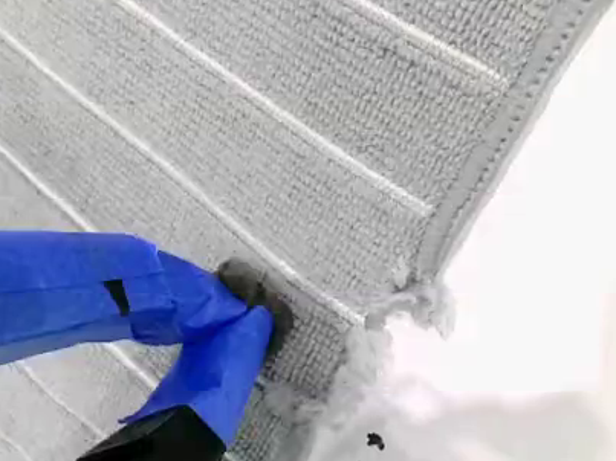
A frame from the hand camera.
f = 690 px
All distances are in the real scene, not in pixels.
Question: Can you estimate how far point (422, 190) is from point (286, 226)? Tell me briefly.
Answer: The estimated distance from point (422, 190) to point (286, 226) is 3.1 cm.

Question: Does point (297, 388) sit beyond the 20 cm mark from the camera?
Answer: no

Question: closer to camera: point (286, 226) or point (87, 203)? Tell me briefly.
Answer: Depth-wise, of point (286, 226) and point (87, 203), the nearer is point (286, 226).

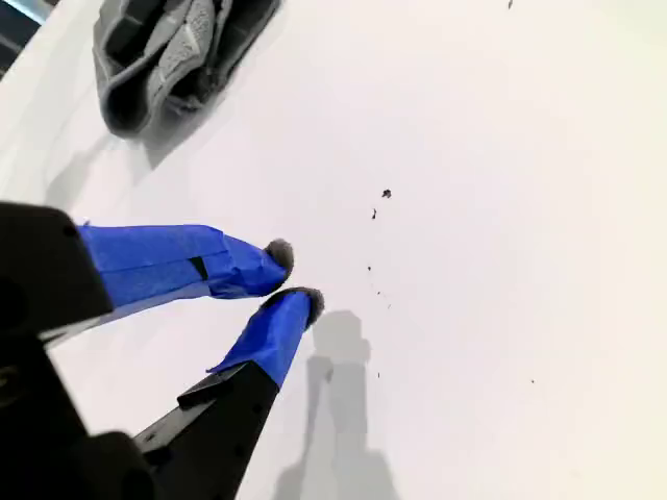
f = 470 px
Question: Can you estimate how far point (381, 80) is from point (538, 367)? Tell me briefly.
Answer: The estimated distance from point (381, 80) to point (538, 367) is 12.1 cm.

Question: Does point (381, 80) sit beyond the 30 cm mark from the camera?
Answer: no

Question: closer to camera: point (325, 274) or point (631, 392)? Tell me briefly.
Answer: Depth-wise, of point (325, 274) and point (631, 392), the nearer is point (631, 392).

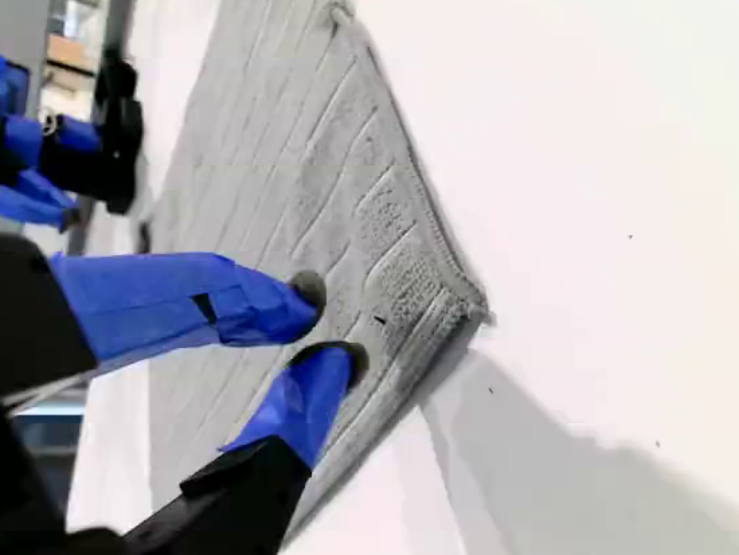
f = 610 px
Question: Can you estimate how far point (548, 208) is from point (660, 305)? Tell me briefly.
Answer: The estimated distance from point (548, 208) to point (660, 305) is 3.3 cm.

Question: Does point (548, 208) sit beyond the 30 cm mark from the camera?
Answer: no

Question: closer to camera: point (171, 229) or point (341, 449)? Tell me briefly.
Answer: Depth-wise, of point (171, 229) and point (341, 449), the nearer is point (341, 449).

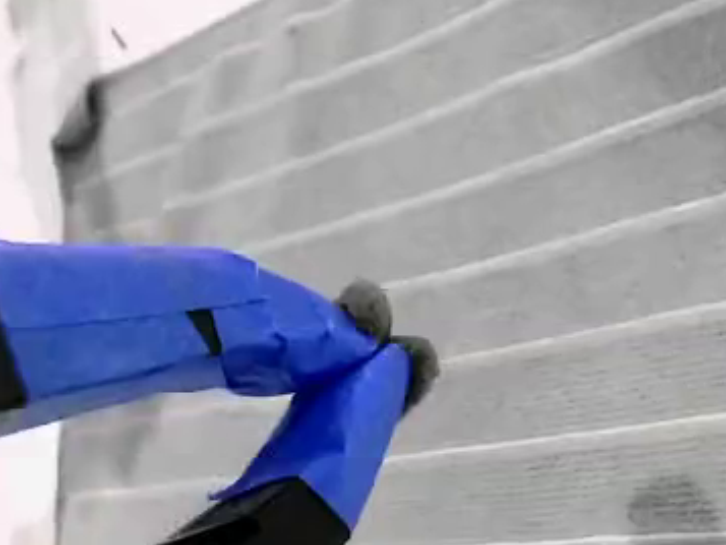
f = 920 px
Question: Can you estimate how far point (466, 399) is from point (84, 232)? Tell me briefly.
Answer: The estimated distance from point (466, 399) to point (84, 232) is 22.4 cm.

Question: Does point (84, 232) sit beyond the 91 cm mark from the camera?
Answer: no

Question: closer to camera: point (560, 521) or point (139, 202)? Tell me briefly.
Answer: Depth-wise, of point (560, 521) and point (139, 202), the nearer is point (560, 521).

